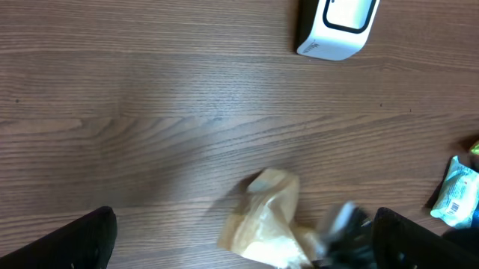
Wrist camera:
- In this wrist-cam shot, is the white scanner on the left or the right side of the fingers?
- right
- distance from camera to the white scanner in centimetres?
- 32.4 cm
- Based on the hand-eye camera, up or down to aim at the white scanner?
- up
